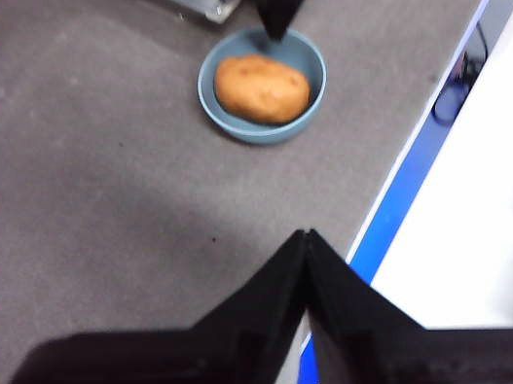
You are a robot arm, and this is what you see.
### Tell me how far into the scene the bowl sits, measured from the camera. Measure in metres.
0.438m

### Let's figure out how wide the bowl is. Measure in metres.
0.118m

